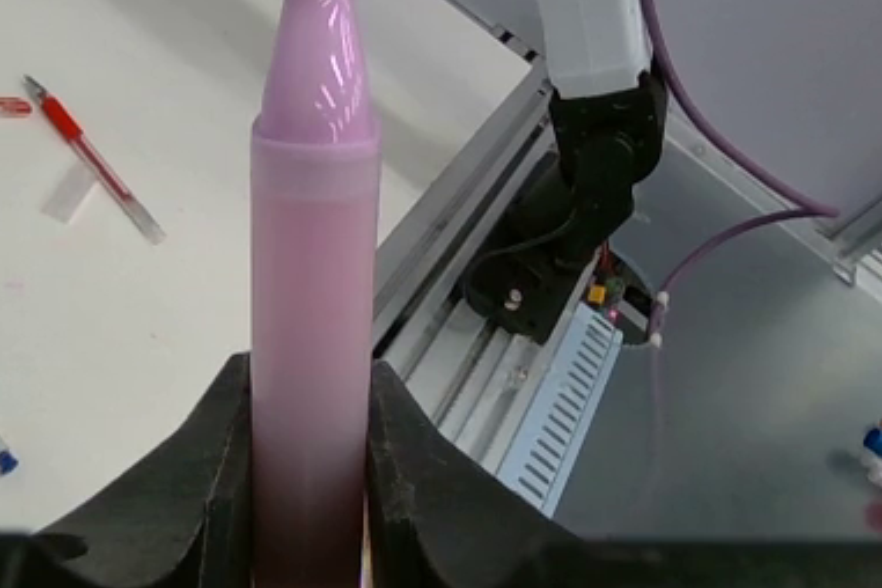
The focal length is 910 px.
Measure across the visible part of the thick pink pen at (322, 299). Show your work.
Real span ≈ 1.4 cm
Edge pixels: (254, 299), (372, 300)
Span in the image = √((372 − 254)² + (300 − 299)²) = 118 px
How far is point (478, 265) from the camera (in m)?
0.59
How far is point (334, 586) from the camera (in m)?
0.11
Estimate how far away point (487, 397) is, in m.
0.54
